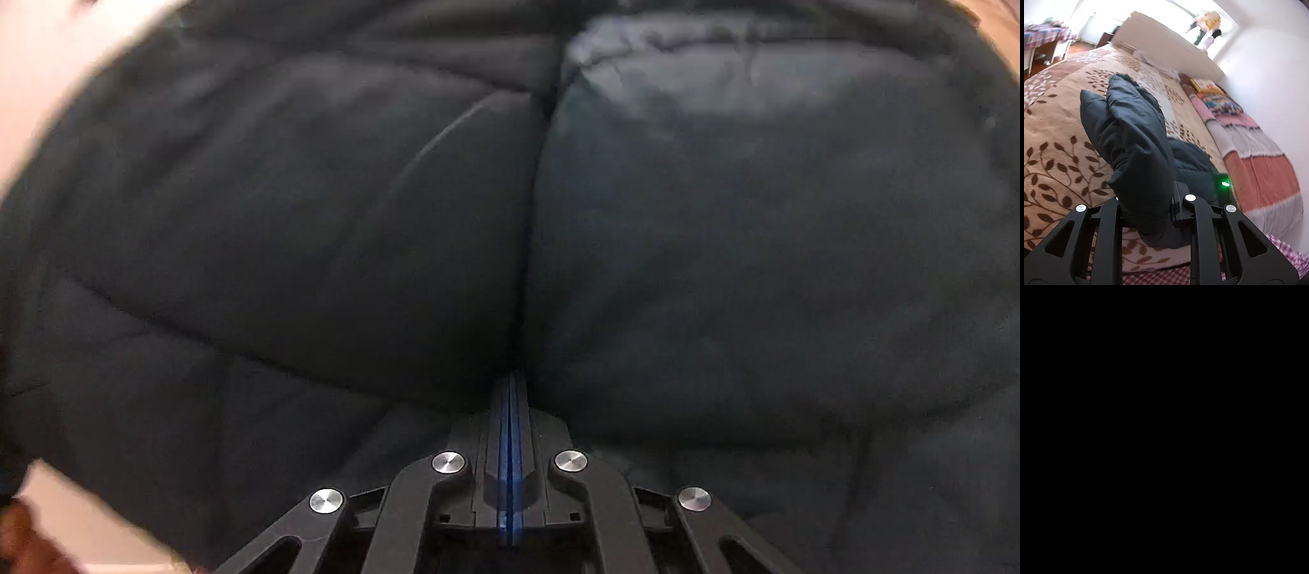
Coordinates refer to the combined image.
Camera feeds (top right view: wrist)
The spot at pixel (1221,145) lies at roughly 31.2 in from the camera.
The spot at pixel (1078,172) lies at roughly 9.0 in from the camera.
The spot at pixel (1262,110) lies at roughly 47.2 in from the camera.
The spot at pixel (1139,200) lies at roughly 2.9 in from the camera.
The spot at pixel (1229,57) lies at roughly 75.0 in from the camera.
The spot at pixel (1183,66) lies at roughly 68.4 in from the camera.
